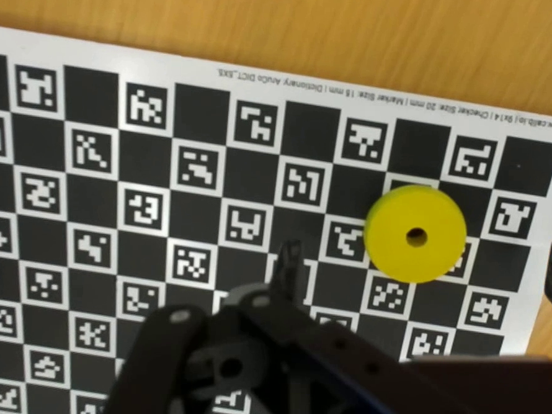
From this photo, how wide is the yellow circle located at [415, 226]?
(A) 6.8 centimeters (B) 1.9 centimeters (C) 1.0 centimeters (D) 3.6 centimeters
(D)

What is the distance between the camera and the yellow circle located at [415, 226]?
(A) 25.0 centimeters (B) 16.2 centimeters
(B)

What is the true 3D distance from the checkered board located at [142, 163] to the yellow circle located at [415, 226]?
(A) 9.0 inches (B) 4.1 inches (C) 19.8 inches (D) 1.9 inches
(B)

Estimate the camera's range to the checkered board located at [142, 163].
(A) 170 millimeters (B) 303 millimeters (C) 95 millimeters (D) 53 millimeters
(A)

